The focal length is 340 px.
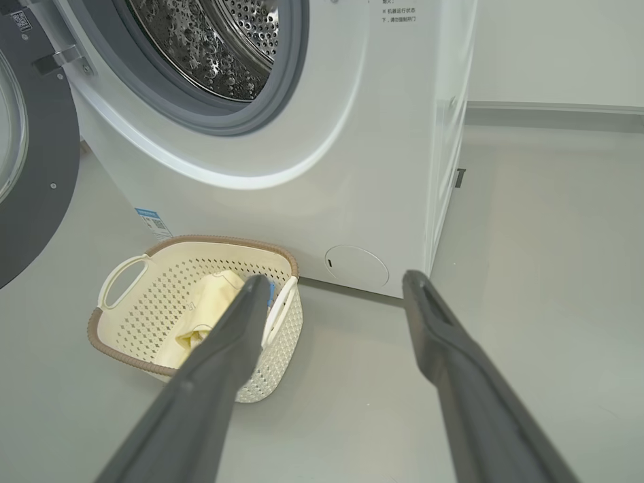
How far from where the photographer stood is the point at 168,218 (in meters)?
0.651

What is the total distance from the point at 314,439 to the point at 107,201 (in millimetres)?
918

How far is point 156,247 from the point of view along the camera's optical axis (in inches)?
22.39

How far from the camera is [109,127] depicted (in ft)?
1.722

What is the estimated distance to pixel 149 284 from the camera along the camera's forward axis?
22.39 inches

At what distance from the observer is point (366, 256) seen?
1.634 ft

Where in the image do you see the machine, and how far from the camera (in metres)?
(383,177), 0.385 metres

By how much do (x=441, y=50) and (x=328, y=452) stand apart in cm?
46.7

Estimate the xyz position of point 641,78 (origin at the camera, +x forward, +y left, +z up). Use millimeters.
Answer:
(700, -714, 365)

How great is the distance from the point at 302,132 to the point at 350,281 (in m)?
0.258

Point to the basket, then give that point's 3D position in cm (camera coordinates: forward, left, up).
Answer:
(223, 241), at (56.1, 16.0, -0.1)

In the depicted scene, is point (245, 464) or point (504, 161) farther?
point (504, 161)

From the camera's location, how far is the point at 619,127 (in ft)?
2.627

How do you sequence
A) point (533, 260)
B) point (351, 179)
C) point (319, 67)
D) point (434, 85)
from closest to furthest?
point (434, 85) → point (319, 67) → point (351, 179) → point (533, 260)

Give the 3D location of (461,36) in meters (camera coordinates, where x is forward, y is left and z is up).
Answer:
(0.381, -0.162, 0.238)

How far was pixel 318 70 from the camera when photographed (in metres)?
0.346

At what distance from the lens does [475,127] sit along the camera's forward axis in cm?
92.0

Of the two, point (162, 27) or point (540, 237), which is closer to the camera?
point (162, 27)

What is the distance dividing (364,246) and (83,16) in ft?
1.496
